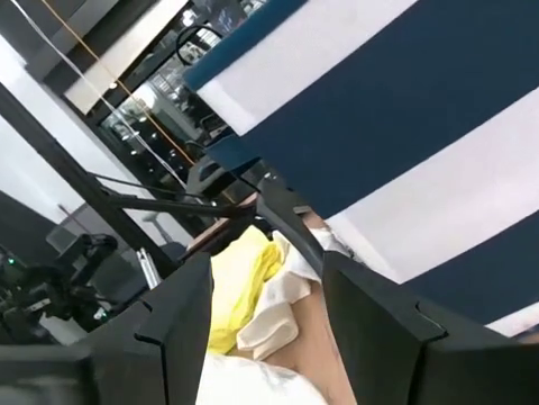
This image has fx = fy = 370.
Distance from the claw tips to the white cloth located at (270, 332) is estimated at 320mm.
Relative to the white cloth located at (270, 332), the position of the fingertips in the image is higher.
